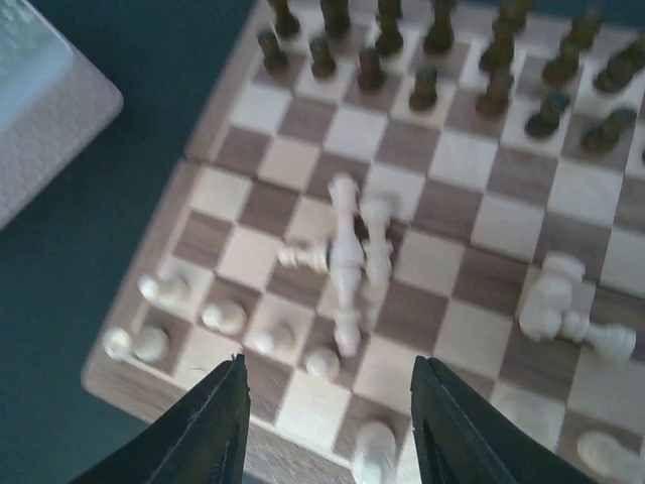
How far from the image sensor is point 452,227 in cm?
20.2

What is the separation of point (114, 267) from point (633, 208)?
0.299 m

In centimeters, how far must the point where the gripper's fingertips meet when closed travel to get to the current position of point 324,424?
11.0

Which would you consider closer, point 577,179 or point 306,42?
point 577,179

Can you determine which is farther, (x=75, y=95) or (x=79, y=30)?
(x=79, y=30)

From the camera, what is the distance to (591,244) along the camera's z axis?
189 millimetres

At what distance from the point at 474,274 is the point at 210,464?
0.522 feet

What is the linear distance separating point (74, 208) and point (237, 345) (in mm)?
168

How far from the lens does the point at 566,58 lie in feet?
0.643

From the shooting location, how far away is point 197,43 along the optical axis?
0.295 m

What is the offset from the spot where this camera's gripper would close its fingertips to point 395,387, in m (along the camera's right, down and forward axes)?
(0.034, 0.036, 0.094)

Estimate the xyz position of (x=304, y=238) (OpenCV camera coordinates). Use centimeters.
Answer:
(-0.7, -0.3, 21.5)

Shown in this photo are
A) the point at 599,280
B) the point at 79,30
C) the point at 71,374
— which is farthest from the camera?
the point at 79,30

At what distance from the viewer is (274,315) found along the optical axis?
208mm

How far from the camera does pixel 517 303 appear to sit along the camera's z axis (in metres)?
0.188

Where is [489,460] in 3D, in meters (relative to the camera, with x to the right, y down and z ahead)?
(0.023, 0.030, 0.053)

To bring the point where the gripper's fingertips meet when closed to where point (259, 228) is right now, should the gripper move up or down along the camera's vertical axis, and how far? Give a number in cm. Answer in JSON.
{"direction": "up", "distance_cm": 4.2}

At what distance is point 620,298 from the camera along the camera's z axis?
0.181m

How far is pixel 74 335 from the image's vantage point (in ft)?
0.830

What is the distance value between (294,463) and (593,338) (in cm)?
14.8

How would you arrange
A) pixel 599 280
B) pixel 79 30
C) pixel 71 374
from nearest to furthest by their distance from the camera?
pixel 599 280 → pixel 71 374 → pixel 79 30

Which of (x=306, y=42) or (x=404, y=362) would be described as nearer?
(x=404, y=362)

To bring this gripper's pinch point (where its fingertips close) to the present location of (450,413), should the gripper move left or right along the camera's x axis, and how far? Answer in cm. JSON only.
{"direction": "right", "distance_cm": 2.0}

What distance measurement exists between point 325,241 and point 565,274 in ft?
0.375

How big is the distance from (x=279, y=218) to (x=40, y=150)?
0.182 m

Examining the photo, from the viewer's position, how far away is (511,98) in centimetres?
21.5

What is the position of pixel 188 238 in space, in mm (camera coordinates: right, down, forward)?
(-75, -3, 227)
